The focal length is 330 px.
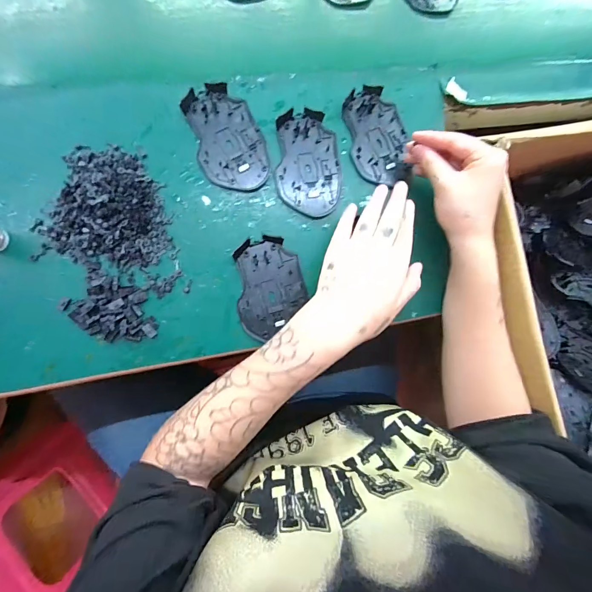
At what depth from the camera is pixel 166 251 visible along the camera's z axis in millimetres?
345

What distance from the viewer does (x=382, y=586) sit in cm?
20.4

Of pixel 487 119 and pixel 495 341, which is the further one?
pixel 487 119

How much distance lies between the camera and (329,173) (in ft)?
1.239

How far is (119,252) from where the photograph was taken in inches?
13.12

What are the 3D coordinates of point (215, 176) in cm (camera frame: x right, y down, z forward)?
(-8.6, -12.8, 35.8)

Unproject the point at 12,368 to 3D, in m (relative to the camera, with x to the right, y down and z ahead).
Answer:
(-0.273, 0.070, 0.322)

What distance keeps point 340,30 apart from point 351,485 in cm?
49.3

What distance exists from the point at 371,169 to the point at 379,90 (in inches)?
3.60

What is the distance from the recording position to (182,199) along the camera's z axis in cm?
35.1

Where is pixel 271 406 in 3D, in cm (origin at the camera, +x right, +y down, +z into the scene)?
(-2.2, 10.0, 30.2)

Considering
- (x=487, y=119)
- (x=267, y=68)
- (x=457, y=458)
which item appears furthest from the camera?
(x=487, y=119)

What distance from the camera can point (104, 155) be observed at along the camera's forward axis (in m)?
0.339

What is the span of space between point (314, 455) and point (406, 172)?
334 millimetres

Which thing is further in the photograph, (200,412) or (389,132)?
(389,132)

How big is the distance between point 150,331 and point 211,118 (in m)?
0.234

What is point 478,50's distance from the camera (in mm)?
425

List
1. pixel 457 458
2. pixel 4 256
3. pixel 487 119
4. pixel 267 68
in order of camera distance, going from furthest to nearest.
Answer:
pixel 487 119
pixel 267 68
pixel 4 256
pixel 457 458

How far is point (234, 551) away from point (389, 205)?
12.68 inches

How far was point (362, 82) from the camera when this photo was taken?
1.280 feet

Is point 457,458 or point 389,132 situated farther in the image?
point 389,132

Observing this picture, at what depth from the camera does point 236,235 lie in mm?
355

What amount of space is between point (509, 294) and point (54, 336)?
46.6 centimetres
